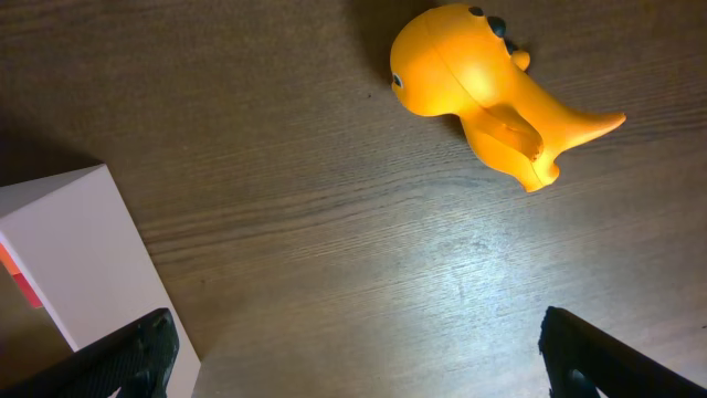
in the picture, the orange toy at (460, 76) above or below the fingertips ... above
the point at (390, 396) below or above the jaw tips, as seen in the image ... below
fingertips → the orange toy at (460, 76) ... 6.3 in
